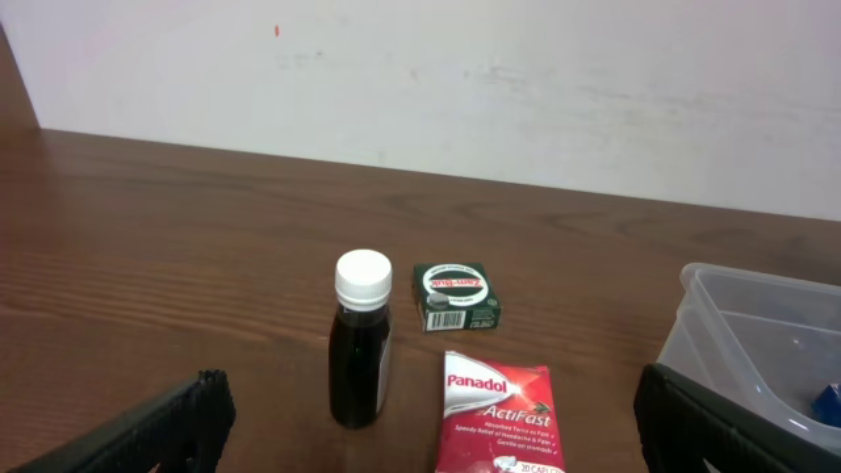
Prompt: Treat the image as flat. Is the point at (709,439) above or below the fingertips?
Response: Below.

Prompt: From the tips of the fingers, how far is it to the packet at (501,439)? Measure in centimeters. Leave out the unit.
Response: 16.4

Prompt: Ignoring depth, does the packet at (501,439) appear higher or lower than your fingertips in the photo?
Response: Lower.

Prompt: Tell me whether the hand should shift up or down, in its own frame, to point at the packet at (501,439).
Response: down

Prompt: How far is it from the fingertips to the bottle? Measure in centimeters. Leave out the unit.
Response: 13.9

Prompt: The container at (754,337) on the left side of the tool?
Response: No.

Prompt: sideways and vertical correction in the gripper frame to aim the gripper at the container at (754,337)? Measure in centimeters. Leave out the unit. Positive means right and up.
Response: 24.6, -13.2

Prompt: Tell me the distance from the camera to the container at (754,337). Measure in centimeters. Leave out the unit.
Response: 31.3

